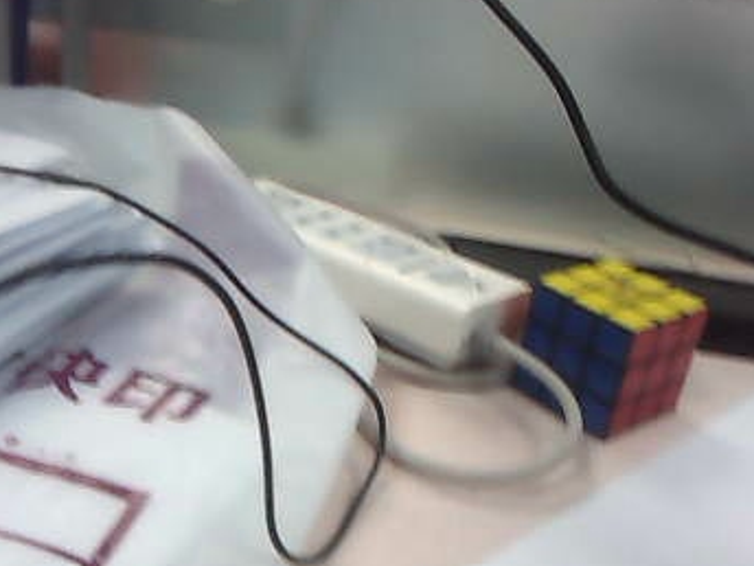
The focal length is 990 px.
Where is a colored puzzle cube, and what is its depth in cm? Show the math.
Position in the image: (612, 325)
Endpoints: (529, 316), (685, 379)
Span in pixels = sqrt((685 - 529)**2 + (379 - 316)**2) = 168 px
True span ~ 7.8 cm
Distance from the camera = focal length * true span / span in pixels = 990 * 7.8 / 168 = 46.0 cm
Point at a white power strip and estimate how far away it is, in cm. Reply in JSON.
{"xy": [437, 303], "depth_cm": 45.7}
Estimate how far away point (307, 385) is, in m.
0.394
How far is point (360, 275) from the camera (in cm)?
48.5
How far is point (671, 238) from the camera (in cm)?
66.6
